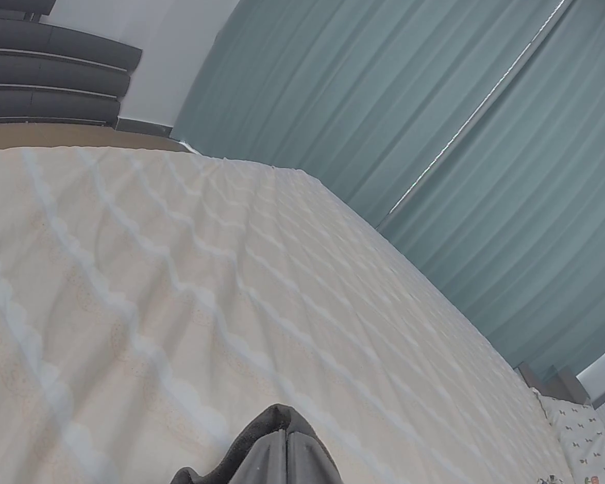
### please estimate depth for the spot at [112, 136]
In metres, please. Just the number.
1.63

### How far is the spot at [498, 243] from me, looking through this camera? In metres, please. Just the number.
1.32

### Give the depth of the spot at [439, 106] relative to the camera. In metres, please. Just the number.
1.36

